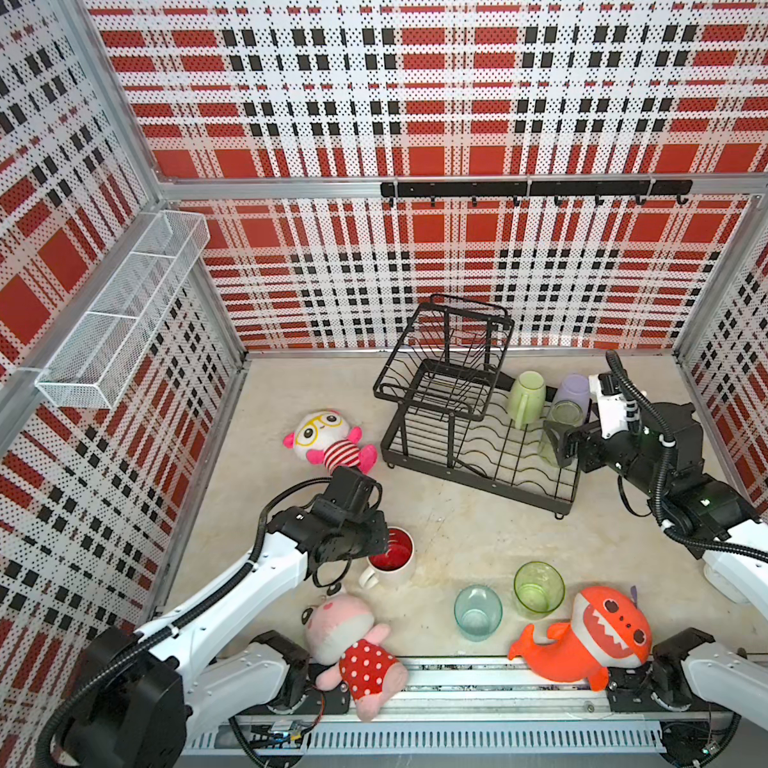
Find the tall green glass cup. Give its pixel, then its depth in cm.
(559, 410), 91.6 cm
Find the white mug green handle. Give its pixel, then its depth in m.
(526, 400), 0.991 m
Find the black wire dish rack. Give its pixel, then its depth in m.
(453, 418), 0.813 m
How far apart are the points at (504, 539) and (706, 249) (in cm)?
78.0
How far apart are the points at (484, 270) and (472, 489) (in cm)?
51.4
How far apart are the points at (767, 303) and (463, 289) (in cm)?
64.8
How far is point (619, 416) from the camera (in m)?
0.646
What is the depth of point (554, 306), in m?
1.196
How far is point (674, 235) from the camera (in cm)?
102.1
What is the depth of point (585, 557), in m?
0.892
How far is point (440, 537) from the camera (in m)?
0.920
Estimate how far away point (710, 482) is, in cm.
57.1
